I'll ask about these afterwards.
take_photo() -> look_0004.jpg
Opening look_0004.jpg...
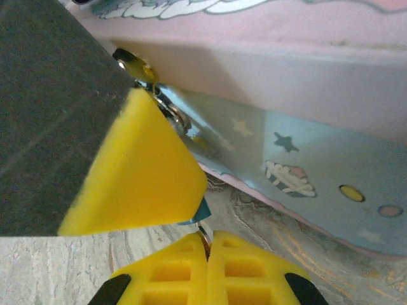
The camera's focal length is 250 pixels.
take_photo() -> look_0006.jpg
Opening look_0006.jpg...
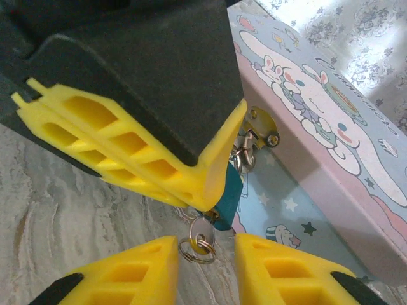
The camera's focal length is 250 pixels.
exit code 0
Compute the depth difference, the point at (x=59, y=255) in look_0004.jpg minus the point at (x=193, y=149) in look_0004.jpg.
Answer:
by 5.7 cm
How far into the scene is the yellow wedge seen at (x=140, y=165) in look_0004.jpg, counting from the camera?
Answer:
Looks like 5.7 cm.
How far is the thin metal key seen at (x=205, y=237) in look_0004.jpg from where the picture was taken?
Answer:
The depth is 8.7 cm.
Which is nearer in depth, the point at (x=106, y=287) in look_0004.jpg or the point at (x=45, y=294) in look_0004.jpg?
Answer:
It looks like the point at (x=106, y=287) in look_0004.jpg is nearer.
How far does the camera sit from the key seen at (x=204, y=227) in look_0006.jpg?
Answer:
It's about 9.7 cm away.
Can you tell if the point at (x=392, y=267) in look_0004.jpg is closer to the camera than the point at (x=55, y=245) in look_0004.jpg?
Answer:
yes
